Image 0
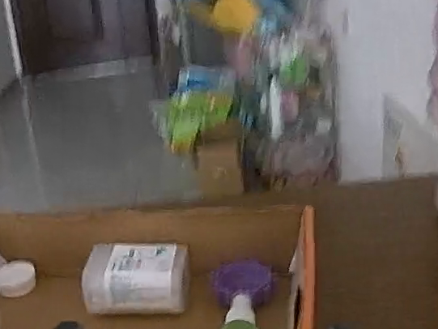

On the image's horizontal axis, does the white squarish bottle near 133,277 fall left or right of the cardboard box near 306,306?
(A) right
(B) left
(B)
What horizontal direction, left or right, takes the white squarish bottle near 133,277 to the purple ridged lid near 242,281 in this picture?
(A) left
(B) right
(B)
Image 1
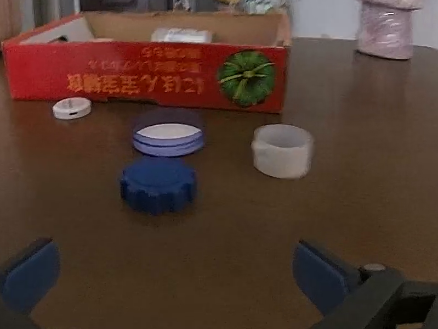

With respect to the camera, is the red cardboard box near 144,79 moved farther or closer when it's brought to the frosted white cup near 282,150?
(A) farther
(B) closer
(B)
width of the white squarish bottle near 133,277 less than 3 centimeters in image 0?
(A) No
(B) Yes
(A)
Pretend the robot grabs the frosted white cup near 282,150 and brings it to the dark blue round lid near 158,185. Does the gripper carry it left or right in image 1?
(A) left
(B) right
(A)
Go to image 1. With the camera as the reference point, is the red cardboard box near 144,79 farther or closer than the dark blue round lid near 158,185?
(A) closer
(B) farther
(B)
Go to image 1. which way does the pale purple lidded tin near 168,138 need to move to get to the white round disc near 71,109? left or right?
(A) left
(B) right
(A)
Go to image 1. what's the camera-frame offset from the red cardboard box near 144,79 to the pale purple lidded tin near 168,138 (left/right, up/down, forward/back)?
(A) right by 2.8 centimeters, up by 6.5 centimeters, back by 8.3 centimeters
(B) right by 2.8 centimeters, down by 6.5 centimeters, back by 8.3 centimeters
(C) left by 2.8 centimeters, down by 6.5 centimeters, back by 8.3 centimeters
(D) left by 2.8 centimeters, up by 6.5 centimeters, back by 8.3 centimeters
(B)
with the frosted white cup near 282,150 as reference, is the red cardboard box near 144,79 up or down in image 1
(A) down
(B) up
(B)
